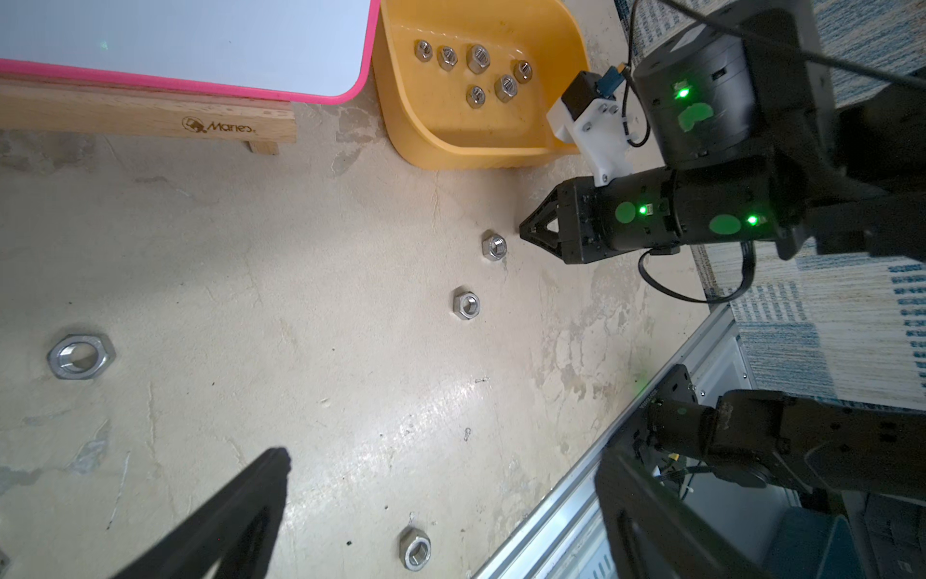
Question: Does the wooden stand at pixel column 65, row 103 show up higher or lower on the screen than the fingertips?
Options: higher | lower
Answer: higher

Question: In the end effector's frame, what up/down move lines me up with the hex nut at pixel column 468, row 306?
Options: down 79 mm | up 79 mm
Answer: down 79 mm

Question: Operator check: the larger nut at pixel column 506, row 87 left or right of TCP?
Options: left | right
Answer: right

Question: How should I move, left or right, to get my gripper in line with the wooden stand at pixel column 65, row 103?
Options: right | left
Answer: left

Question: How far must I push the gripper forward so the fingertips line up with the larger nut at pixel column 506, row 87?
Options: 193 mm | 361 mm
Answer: 361 mm

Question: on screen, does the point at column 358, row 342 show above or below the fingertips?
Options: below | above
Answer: above

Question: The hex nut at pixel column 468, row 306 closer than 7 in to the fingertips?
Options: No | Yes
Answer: No

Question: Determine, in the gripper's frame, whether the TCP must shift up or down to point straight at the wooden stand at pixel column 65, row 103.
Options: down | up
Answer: up

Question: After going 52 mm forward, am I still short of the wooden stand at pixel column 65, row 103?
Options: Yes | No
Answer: Yes

